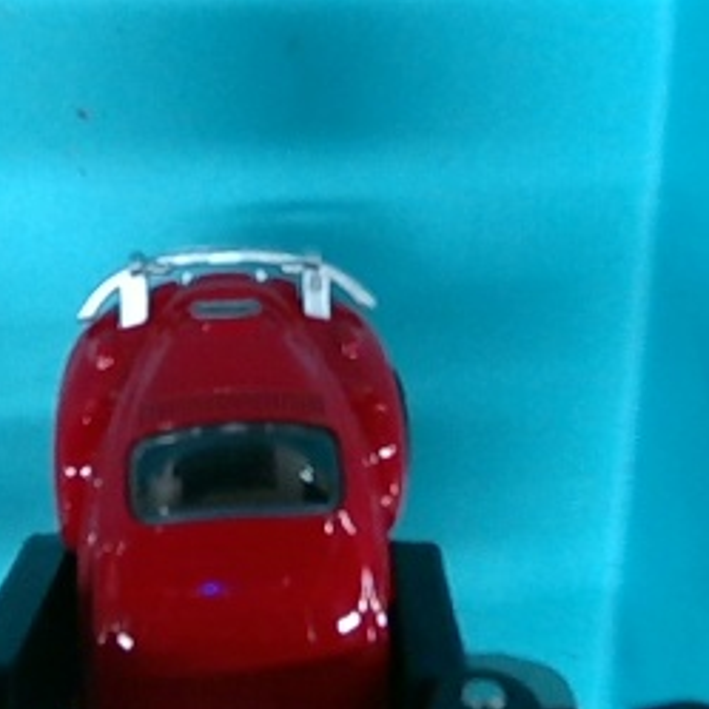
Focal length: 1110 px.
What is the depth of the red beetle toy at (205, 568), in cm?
12.6
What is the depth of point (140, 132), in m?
0.202
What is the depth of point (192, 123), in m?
0.203
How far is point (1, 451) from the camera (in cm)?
21.4
